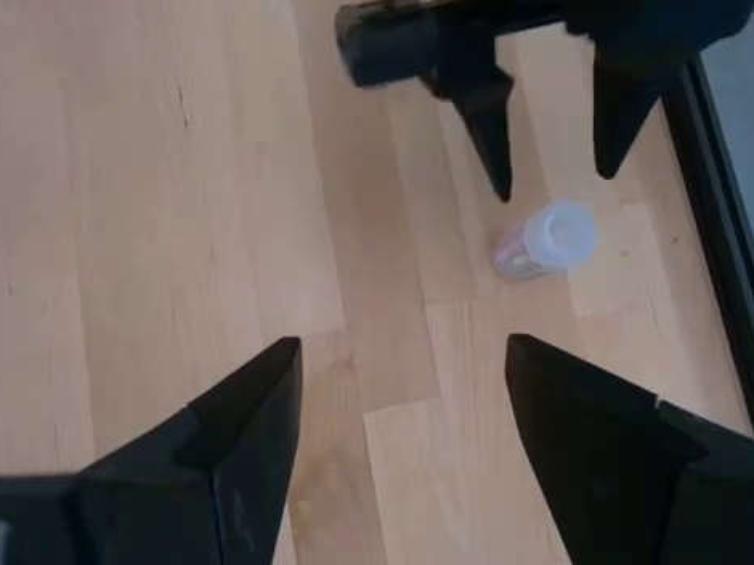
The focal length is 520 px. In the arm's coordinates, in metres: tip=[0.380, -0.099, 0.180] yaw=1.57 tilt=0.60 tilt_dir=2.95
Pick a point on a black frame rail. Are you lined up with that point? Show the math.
Black frame rail: pixel (740, 228)
Spot straight below the gripper: (337, 386)
Gap right in the picture ≈ 0.253 m
Gap up in the picture ≈ 0.097 m
Picture right, in the arm's axes = (cos(yaw), sin(yaw)) = (cos(1.57), sin(1.57)) = (0.001, 1.000)
Picture up, in the arm's axes = (-sin(yaw), cos(yaw)) = (-1.000, 0.001)
Move = gap right × picture right + gap up × picture up = 0.253 × (0.001, 1.000) + 0.097 × (-1.000, 0.001) = (-0.097, 0.253) m
New position = tip + move = (0.380, -0.099) + (-0.097, 0.253) = (0.283, 0.154) m
Distance to move = √((-0.097)² + 0.253²) = 0.271 m
Lined up (within 0.02 m)? 0.271 ≥ 0.02, so no
